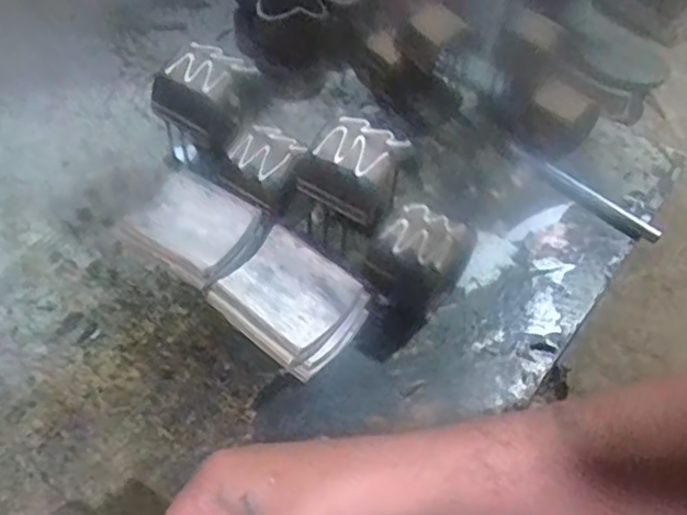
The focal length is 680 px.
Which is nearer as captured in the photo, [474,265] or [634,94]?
[474,265]

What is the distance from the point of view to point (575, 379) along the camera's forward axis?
3.475 feet

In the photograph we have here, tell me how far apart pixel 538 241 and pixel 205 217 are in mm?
289

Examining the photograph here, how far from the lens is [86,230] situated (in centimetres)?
56.3

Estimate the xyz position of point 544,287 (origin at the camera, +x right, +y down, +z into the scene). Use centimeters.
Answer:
(16.6, 2.5, 56.3)

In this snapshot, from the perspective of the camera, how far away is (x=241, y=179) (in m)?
0.537

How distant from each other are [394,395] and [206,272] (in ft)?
0.544

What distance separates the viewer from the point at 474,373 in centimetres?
50.1

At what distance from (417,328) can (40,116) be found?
1.348 feet

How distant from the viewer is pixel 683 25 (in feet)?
4.345

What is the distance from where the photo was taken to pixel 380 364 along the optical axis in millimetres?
499

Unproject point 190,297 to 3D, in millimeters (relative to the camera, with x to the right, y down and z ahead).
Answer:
(-117, 31, 523)

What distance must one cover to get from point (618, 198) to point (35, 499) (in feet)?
1.807

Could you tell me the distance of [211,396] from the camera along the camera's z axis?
1.539ft

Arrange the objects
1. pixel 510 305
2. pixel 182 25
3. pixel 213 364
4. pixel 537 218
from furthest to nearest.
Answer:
pixel 182 25 → pixel 537 218 → pixel 510 305 → pixel 213 364

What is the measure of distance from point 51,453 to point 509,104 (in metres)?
0.518

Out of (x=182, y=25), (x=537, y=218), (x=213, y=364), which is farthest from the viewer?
(x=182, y=25)

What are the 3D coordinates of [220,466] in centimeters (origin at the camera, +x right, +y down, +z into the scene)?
(-5.9, 9.9, 32.4)

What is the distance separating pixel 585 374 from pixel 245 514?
2.826 ft

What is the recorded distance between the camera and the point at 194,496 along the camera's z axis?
1.087ft

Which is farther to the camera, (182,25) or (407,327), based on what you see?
(182,25)

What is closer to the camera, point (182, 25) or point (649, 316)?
point (182, 25)

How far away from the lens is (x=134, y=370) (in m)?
0.478
